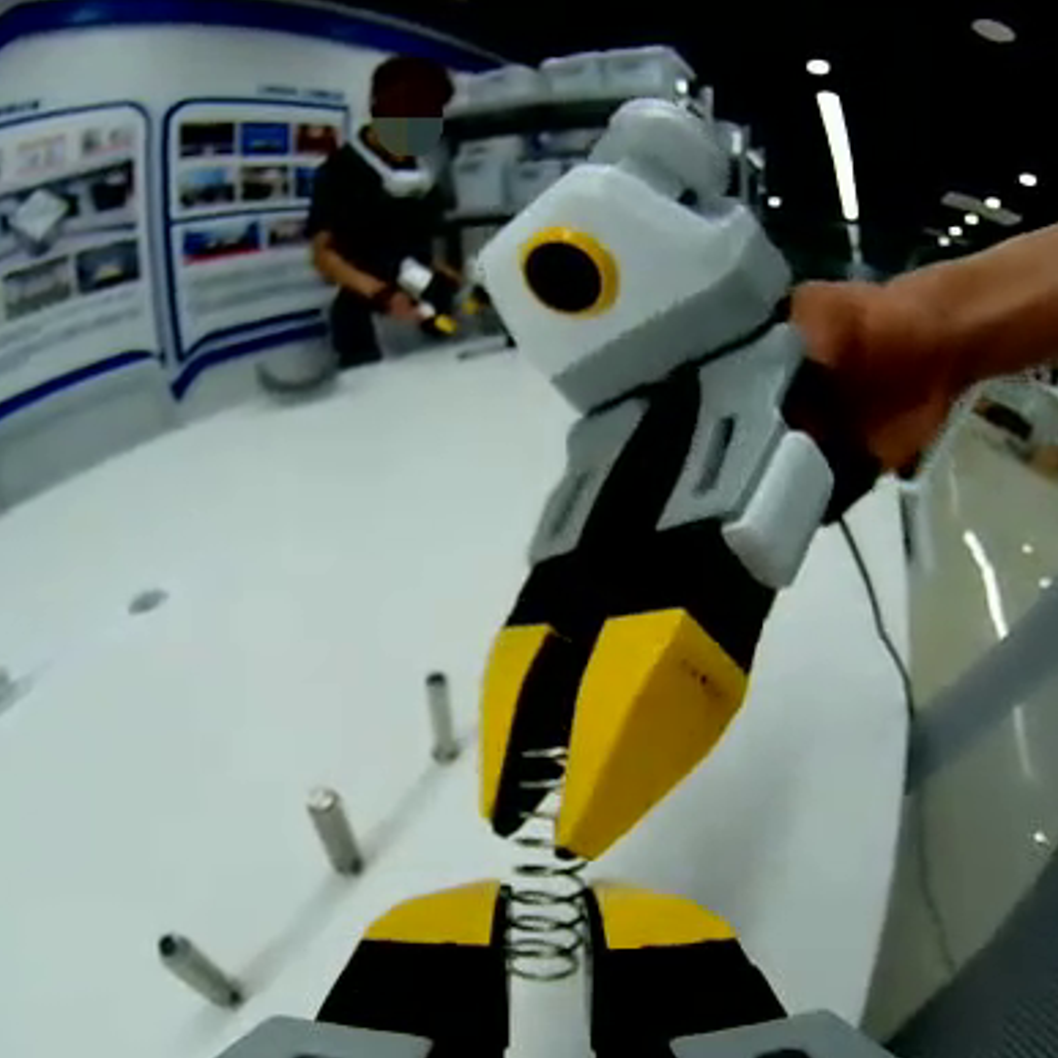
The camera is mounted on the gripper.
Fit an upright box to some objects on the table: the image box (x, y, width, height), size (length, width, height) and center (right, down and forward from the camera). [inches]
1. silver metal cylinder: [159, 932, 87, 77]; [0.6, 0.4, 2.2]; [-5.2, 6.8, 6.0] in
2. silver metal cylinder: [306, 787, 58, 88]; [0.6, 0.3, 2.2]; [-3.5, 5.4, 8.8] in

